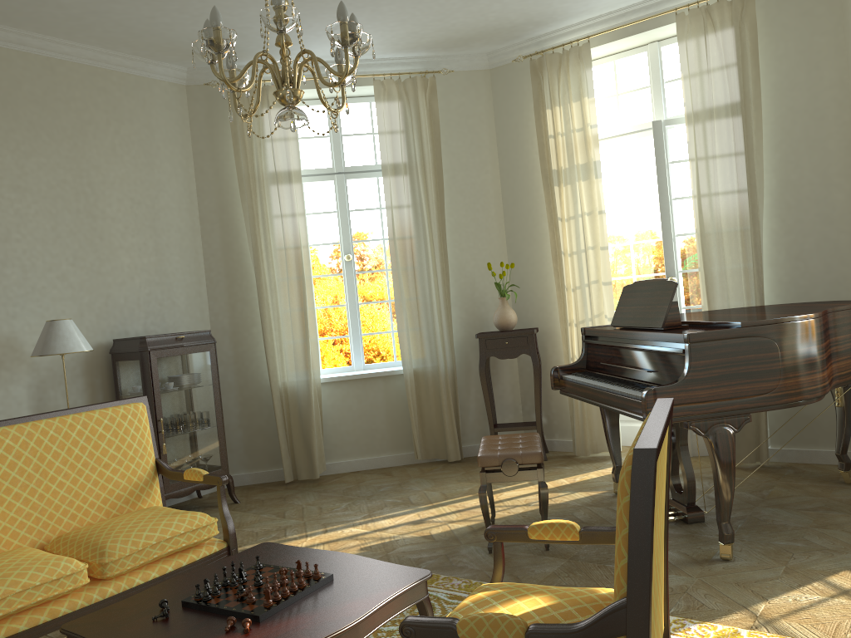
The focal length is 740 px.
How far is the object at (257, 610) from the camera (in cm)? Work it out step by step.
Edge pixels: (182, 606), (332, 574)
Real span ≈ 52.4 cm
Span in pixels = √((332 − 182)² + (606 − 574)²) = 153 px
Depth = focal length × real span ÷ span in pixels = 740 × 52.4 ÷ 153 = 253.4 cm
